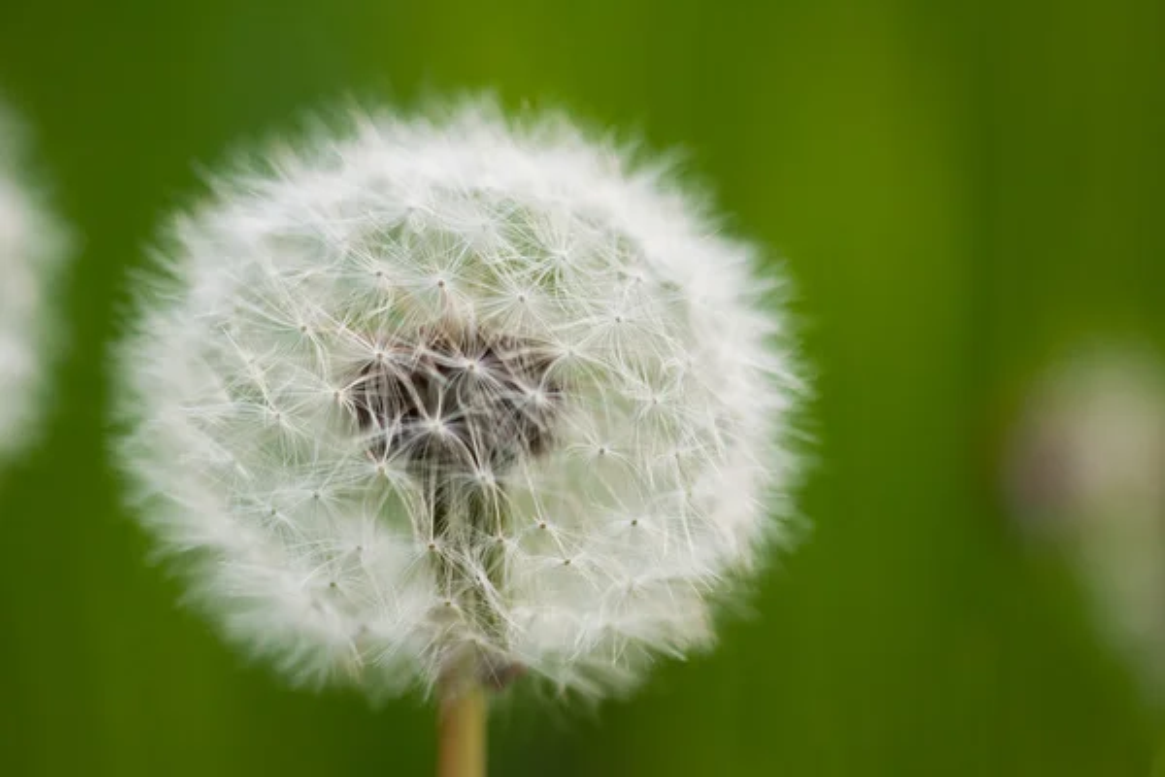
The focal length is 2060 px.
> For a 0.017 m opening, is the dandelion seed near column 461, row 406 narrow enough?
No.
